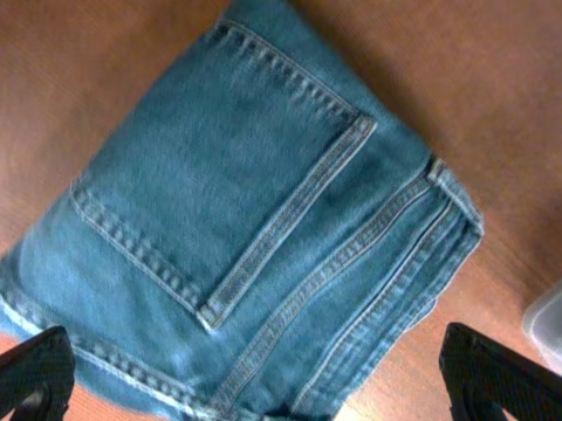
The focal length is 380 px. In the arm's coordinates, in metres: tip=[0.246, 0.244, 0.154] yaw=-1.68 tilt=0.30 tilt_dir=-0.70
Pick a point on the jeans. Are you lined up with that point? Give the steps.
Jeans: pixel (254, 240)
Going straight down, the gripper lands at: (221, 228)
Offset right in the image ~ 0.019 m
Offset up in the image ~ -0.007 m
Image right, in the arm's axes = (cos(yaw), sin(yaw)) = (cos(-1.68), sin(-1.68)) = (-0.109, -0.994)
Image up, in the arm's axes = (-sin(yaw), cos(yaw)) = (0.994, -0.109)
Move = offset right * image right + offset up * image up = 0.019 * (-0.109, -0.994) + (-0.007) * (0.994, -0.109) = (-0.009, -0.018) m
Target = tip + move = (0.246, 0.244) + (-0.009, -0.018) = (0.237, 0.226) m
Length of the move = sqrt((-0.009)**2 + (-0.018)**2) = 0.02012 m
Lined up (within 0.02 m)? 0.02012 >= 0.02, so no
